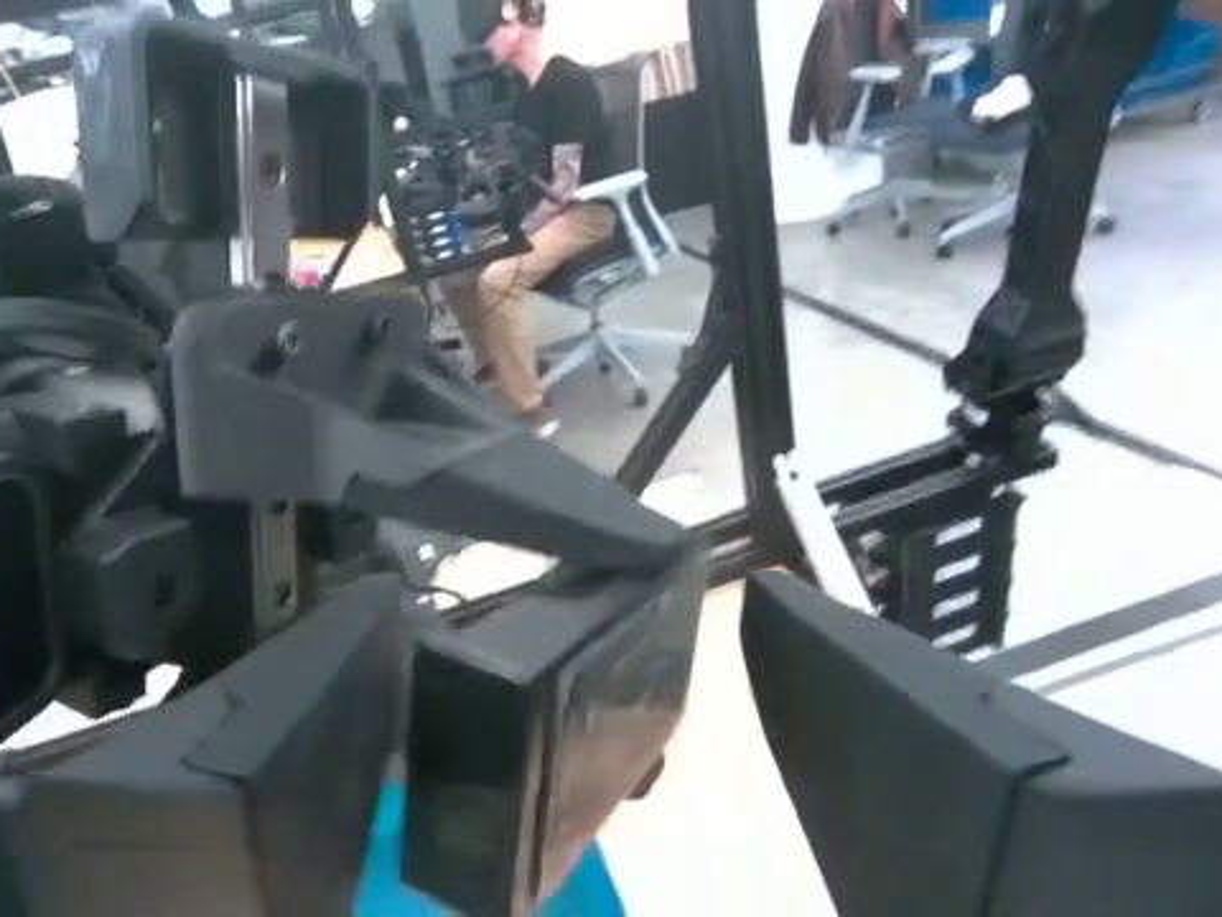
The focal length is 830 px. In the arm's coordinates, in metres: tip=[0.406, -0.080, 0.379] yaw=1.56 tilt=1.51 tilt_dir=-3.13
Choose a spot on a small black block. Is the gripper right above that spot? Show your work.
Small black block: pixel (540, 727)
Where the gripper would land: (590, 637)
Gap right in the image ≈ -0.008 m
Gap up in the image ≈ -0.013 m
Image right, in the arm's axes = (cos(yaw), sin(yaw)) = (cos(1.56), sin(1.56)) = (0.011, 1.000)
Image up, in the arm's axes = (-sin(yaw), cos(yaw)) = (-1.000, 0.011)
Move = gap right * image right + gap up * image up = -0.008 * (0.011, 1.000) + (-0.013) * (-1.000, 0.011) = (0.013, -0.008) m
New position = tip + move = (0.406, -0.080) + (0.013, -0.008) = (0.419, -0.088) m
Length of the move = sqrt(0.013^2 + (-0.008)^2) = 0.015 m
Lined up (within 0.02 m)? 0.015 < 0.02, so yes
